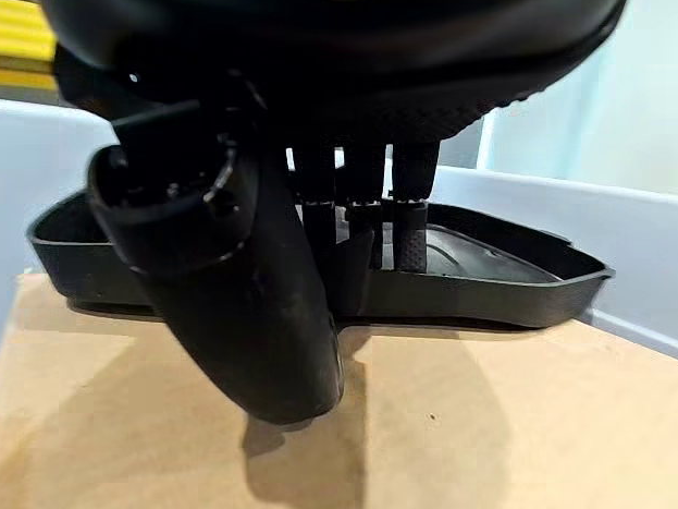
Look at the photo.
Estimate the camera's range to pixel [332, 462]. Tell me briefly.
Roughly 8.0 centimeters from the viewpoint.
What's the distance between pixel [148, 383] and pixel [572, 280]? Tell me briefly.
roughly 16.8 centimeters
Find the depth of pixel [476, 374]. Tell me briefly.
About 11.6 centimeters.
